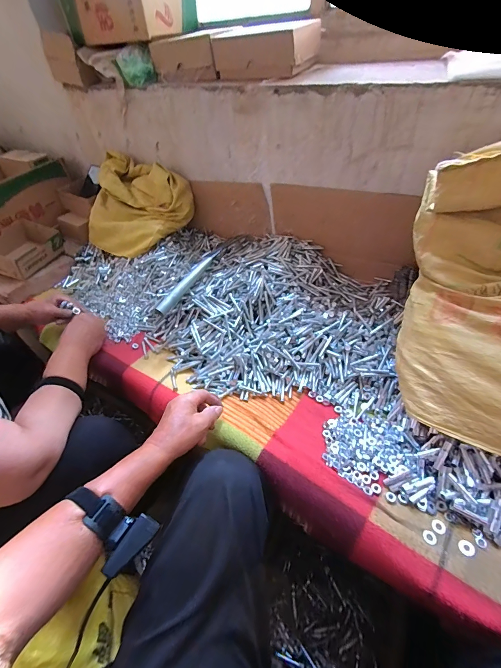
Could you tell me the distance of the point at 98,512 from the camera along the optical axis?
361mm

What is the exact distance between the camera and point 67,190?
3.359ft

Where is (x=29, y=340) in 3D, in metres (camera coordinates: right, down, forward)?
(-0.578, 0.017, 0.809)

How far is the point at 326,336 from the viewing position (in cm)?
61.4

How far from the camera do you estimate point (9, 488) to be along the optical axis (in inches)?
17.71

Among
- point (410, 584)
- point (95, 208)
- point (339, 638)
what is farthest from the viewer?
point (95, 208)

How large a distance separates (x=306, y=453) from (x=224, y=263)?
0.499 m

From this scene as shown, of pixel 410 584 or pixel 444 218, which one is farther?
pixel 444 218

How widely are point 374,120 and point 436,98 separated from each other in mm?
92

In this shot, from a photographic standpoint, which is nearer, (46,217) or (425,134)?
(425,134)

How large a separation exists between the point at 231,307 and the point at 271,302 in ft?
0.290

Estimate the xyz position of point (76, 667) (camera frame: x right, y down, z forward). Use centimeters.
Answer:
(-29.0, 55.7, 51.7)

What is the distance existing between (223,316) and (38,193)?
79.0cm

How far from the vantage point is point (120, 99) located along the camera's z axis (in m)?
0.768

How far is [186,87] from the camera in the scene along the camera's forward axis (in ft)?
2.182

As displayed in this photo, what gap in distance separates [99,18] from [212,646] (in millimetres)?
1150

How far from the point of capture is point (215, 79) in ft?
2.157

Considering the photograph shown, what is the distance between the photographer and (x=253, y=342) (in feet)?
2.134

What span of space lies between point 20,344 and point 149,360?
0.386 m

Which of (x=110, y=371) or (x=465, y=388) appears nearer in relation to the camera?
(x=465, y=388)

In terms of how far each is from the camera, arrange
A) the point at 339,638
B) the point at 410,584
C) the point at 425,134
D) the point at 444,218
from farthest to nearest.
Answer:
1. the point at 339,638
2. the point at 425,134
3. the point at 444,218
4. the point at 410,584

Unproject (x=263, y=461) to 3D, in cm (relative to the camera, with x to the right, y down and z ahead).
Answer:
(2.1, 20.8, 50.7)

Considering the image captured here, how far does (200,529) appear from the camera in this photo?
40.9cm
